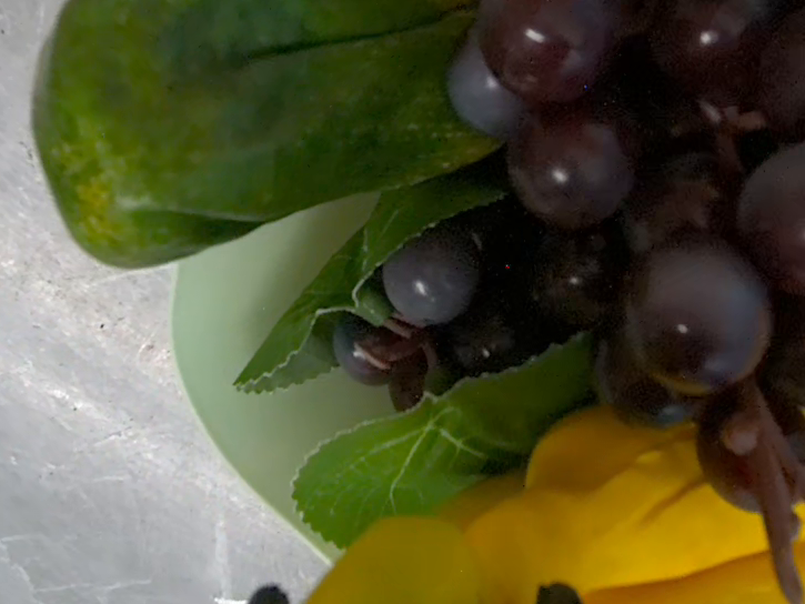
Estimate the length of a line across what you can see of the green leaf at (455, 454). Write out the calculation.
Real size: about 1.6 cm
Opposite edges: (432, 399), (468, 486)
Apparent size = sqrt((468 - 432)^2 + (486 - 399)^2) = 94 px
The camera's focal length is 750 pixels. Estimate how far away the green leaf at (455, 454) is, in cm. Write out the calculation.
Distance = focal length * real size / apparent size = 750 * 1.6 / 94 = 12.8 cm
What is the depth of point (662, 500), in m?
0.112
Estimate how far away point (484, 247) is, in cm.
13.4
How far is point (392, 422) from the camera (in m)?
0.124
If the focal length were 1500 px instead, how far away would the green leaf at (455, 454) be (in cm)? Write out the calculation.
Distance = focal length * real size / apparent size = 1500 * 1.6 / 94 = 25.5 cm
